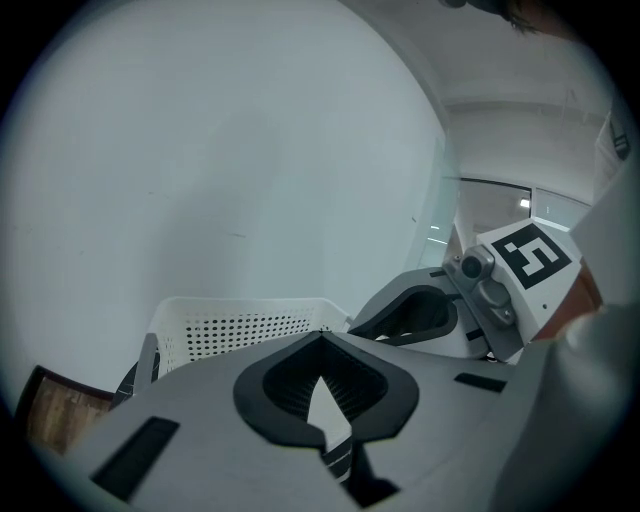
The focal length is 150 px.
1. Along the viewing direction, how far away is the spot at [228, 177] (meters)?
0.376 m.
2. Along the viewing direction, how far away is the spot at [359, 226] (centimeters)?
71.1 cm.
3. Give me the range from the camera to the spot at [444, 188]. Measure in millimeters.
1099 mm.
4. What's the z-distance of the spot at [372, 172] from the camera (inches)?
26.0 in.
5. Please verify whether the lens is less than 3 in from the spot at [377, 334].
No.
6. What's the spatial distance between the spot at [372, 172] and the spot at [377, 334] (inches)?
29.5 in.
